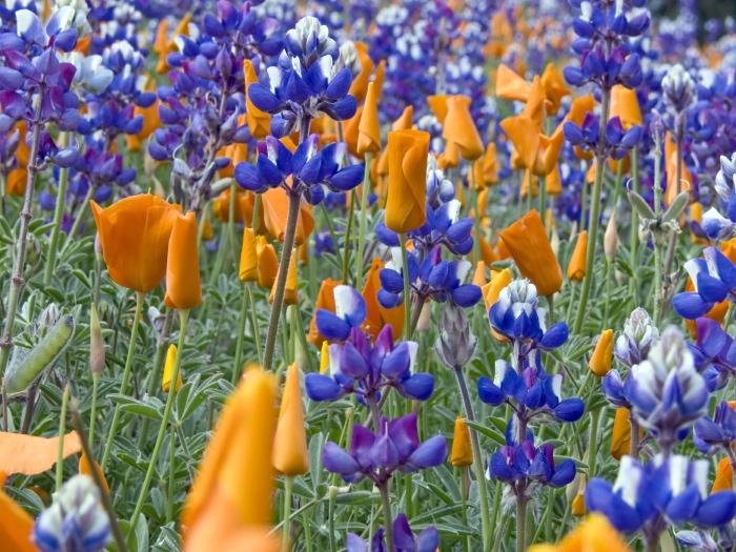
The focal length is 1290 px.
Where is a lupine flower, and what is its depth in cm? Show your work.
Location: (384, 451)
Endpoints: (322, 461), (446, 443)
Size in pixels = sqrt((446 - 322)^2 + (461 - 443)^2) = 125 px
Physical size ≈ 3.6 cm
Depth = focal length * physical size / size in pixels = 1290 * 3.6 / 125 = 37.2 cm
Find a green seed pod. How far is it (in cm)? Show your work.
Location: (38, 356)
Endpoints: (5, 391), (73, 318)
Size in pixels = sqrt((73 - 5)^2 + (391 - 318)^2) = 100 px
Physical size ≈ 3.5 cm
Depth = focal length * physical size / size in pixels = 1290 * 3.5 / 100 = 45.1 cm
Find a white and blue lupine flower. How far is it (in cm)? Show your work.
Location: (668, 389)
Endpoints: (667, 449), (670, 326)
Size in pixels = sqrt((670 - 667)^2 + (449 - 326)^2) = 123 px
Physical size ≈ 3.0 cm
Depth = focal length * physical size / size in pixels = 1290 * 3.0 / 123 = 31.5 cm
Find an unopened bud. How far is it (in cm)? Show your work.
Location: (96, 343)
Endpoints: (93, 303), (98, 372)
Size in pixels = sqrt((98 - 93)^2 + (372 - 303)^2) = 69 px
Physical size ≈ 2.4 cm
Depth = focal length * physical size / size in pixels = 1290 * 2.4 / 69 = 44.9 cm
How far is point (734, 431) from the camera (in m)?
0.401
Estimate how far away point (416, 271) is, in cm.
47.5
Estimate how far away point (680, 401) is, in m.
0.315
